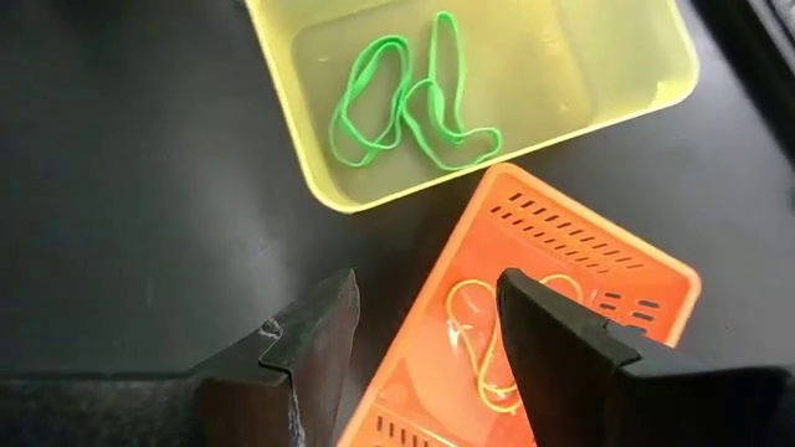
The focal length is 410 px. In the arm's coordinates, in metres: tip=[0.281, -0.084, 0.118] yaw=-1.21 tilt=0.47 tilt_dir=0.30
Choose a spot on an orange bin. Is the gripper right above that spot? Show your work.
Orange bin: pixel (596, 268)
Spot straight below the gripper: (406, 280)
Error right in the image: about 0.109 m
Error up in the image: about 0.007 m
Image right, in the arm's axes = (cos(yaw), sin(yaw)) = (cos(-1.21), sin(-1.21)) = (0.353, -0.936)
Image up, in the arm's axes = (-sin(yaw), cos(yaw)) = (0.936, 0.353)
Move = error right * image right + error up * image up = 0.109 * (0.353, -0.936) + 0.007 * (0.936, 0.353) = (0.045, -0.100) m
Goal = tip + move = (0.281, -0.084) + (0.045, -0.100) = (0.326, -0.184) m
Length of the move = sqrt(0.045^2 + (-0.100)^2) = 0.110 m
Lined up (within 0.02 m)? 0.110 >= 0.02, so no
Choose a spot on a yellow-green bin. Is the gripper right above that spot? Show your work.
Yellow-green bin: pixel (584, 75)
Spot straight below the gripper: (406, 280)
Error right in the image: about 0.109 m
Error up in the image: about 0.125 m
Image right, in the arm's axes = (cos(yaw), sin(yaw)) = (cos(-1.21), sin(-1.21)) = (0.353, -0.936)
Image up, in the arm's axes = (-sin(yaw), cos(yaw)) = (0.936, 0.353)
Move = error right * image right + error up * image up = 0.109 * (0.353, -0.936) + 0.125 * (0.936, 0.353) = (0.155, -0.058) m
Goal = tip + move = (0.281, -0.084) + (0.155, -0.058) = (0.436, -0.142) m
Length of the move = sqrt(0.155^2 + (-0.058)^2) = 0.165 m
Lined up (within 0.02 m)? 0.165 >= 0.02, so no
